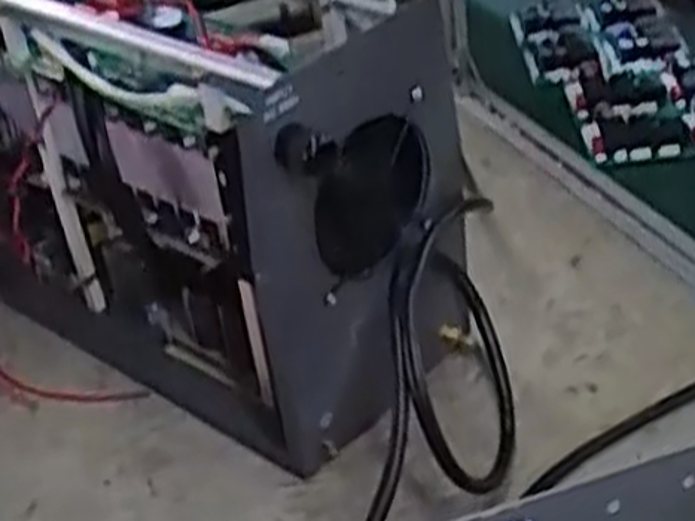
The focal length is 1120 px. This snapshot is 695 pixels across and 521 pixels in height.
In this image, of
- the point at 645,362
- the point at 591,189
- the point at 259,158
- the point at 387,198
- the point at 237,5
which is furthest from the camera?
the point at 237,5

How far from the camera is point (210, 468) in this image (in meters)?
0.817

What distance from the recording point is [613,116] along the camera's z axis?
1.137m

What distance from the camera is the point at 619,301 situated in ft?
2.954

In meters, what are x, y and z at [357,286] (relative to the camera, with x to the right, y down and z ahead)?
(0.007, 0.018, 0.770)

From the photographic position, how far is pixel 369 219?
2.531 ft

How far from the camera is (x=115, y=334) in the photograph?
97.8cm

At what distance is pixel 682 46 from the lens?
1225mm

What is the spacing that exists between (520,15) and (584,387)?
1.934 feet

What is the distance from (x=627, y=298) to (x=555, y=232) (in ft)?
0.372

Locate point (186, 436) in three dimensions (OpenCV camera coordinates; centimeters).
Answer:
(-12.1, 13.3, 84.4)

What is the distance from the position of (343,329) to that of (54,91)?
0.280 metres

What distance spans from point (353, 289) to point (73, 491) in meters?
0.246

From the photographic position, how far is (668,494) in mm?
401

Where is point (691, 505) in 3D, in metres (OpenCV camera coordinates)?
(0.126, 0.090, 0.409)

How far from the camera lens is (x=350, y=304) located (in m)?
0.771

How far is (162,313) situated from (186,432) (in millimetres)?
131

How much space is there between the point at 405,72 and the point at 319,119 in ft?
0.242

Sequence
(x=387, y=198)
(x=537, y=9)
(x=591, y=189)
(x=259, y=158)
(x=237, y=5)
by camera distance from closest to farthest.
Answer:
(x=259, y=158) < (x=387, y=198) < (x=591, y=189) < (x=537, y=9) < (x=237, y=5)

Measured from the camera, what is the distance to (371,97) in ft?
2.325

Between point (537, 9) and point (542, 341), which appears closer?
point (542, 341)

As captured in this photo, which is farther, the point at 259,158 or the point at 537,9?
the point at 537,9

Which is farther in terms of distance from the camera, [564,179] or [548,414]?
[564,179]
